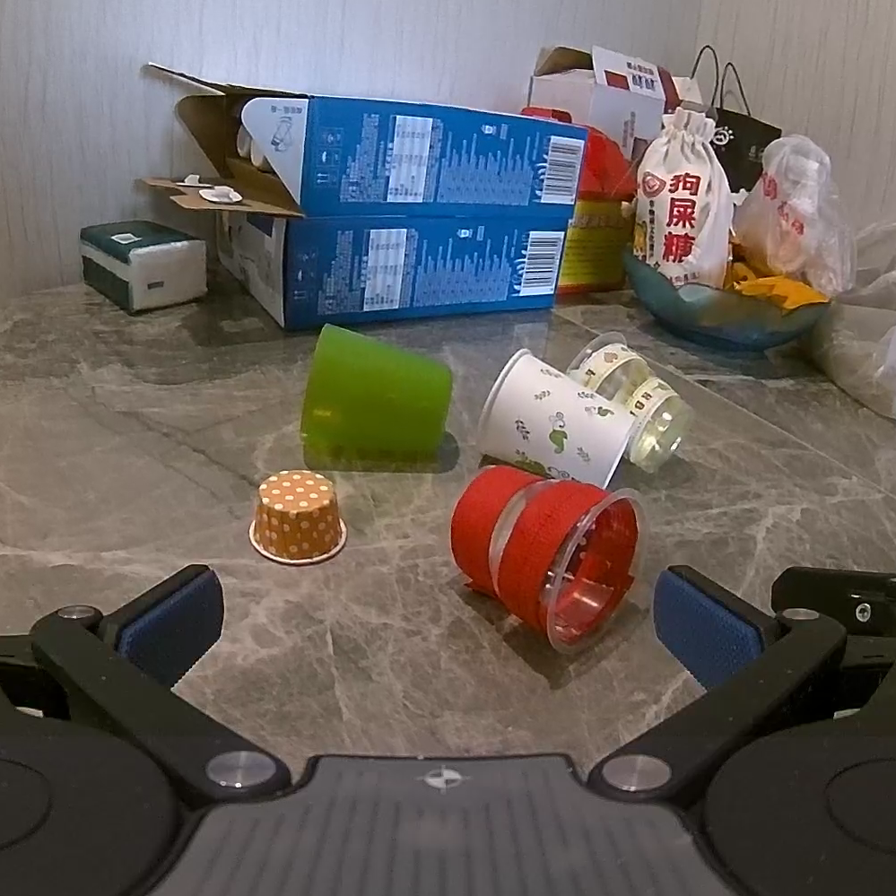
Query: If the white paper cup at (543, 423) were shoved straight toward the green cup at (374, 399), which way would it slide in the camera's view, left or right?
Result: left
Query: If the picture were rotated 90 degrees to the left, would the green cup at (374, 399) sit below or above the white paper cup at (543, 423)?
Result: below
